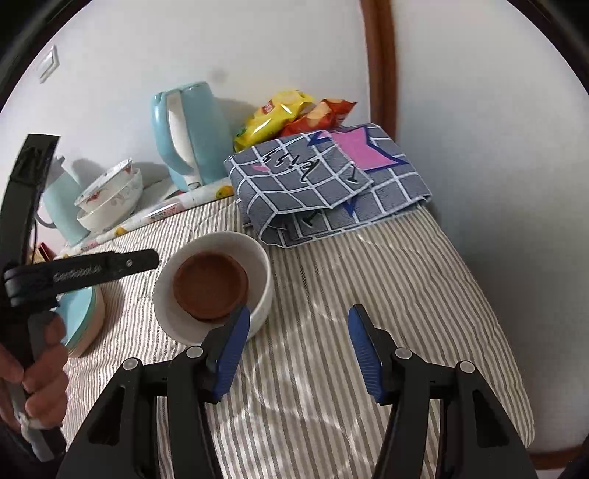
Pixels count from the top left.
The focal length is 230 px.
Is distance camera to the point at (403, 311) smaller than 0.12 m?

no

Depth to the point at (333, 226), please.

approx. 0.29 m

What is the distance between the camera and the point at (389, 392)?

approx. 0.06 m

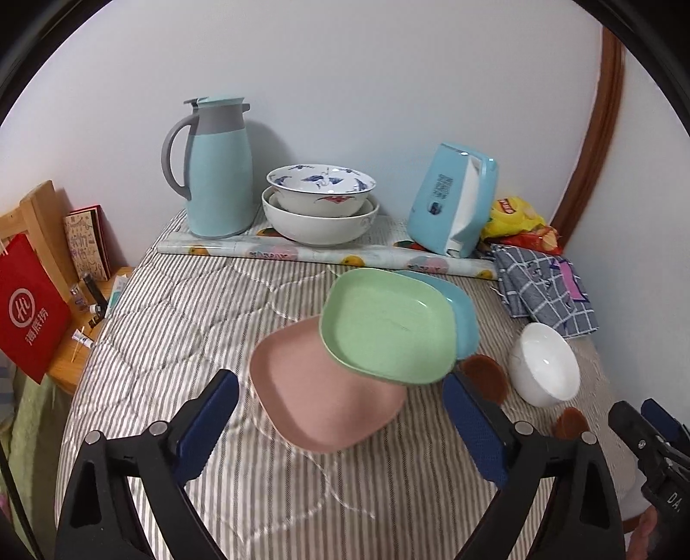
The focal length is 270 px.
Is distance camera to the point at (540, 418) smaller than 0.15 m?

no

Depth to the point at (175, 116), please.

approx. 0.36 m

What is the distance between the camera and the point at (525, 192)?

approx. 0.52 m

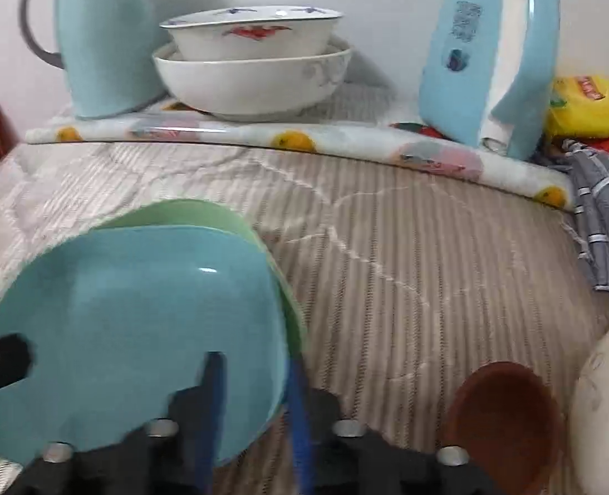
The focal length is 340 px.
Is distance camera to the point at (28, 276) smaller than 0.075 m?

no

Depth to the point at (14, 83), please.

approx. 0.43 m

What is the distance between the camera and the point at (314, 171)?

approx. 0.27 m

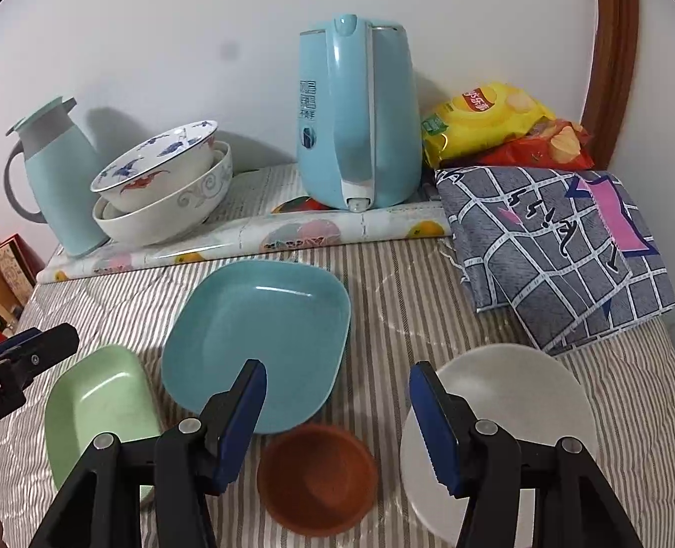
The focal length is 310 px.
Is distance camera to the point at (191, 183) smaller than 0.12 m?

no

Depth to the point at (76, 249), please.

approx. 0.34 m

What is the distance between the camera and the point at (442, 300)?

approx. 0.26 m

